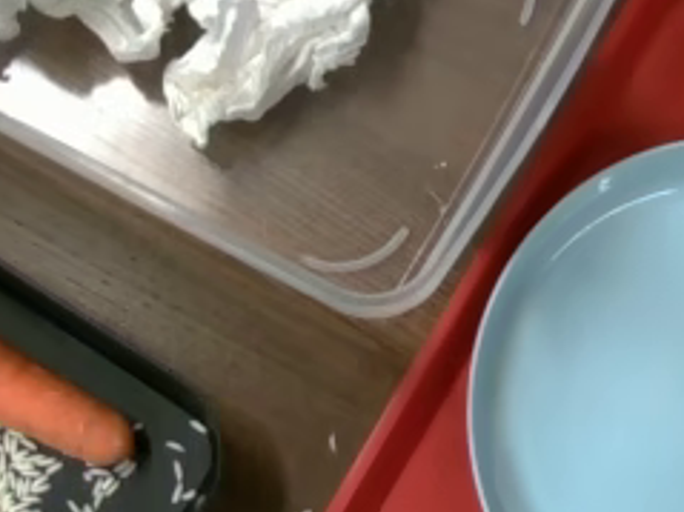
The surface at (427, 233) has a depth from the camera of 32.5 centimetres.
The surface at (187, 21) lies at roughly 33.9 centimetres from the camera.
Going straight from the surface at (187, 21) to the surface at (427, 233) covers 11.4 centimetres.
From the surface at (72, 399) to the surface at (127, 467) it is 3.0 centimetres.
